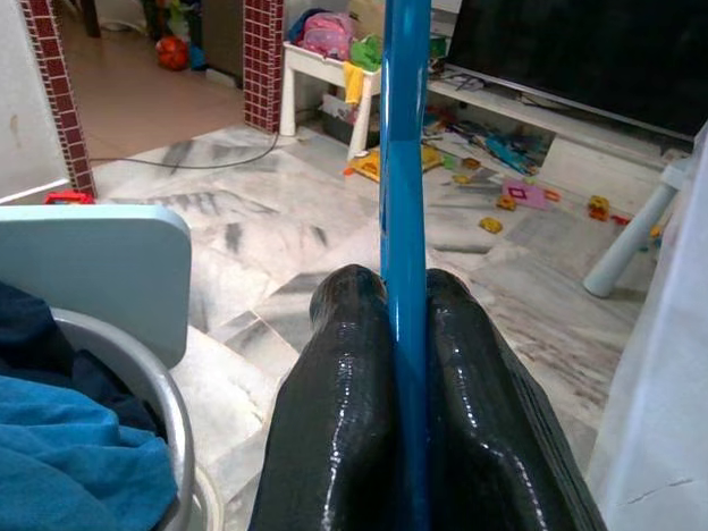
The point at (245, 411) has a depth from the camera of 36.5 inches.
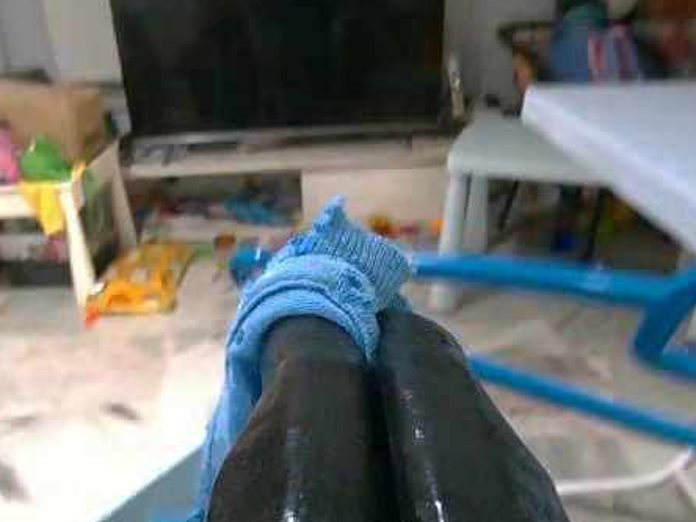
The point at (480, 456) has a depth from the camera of 2.4 inches.
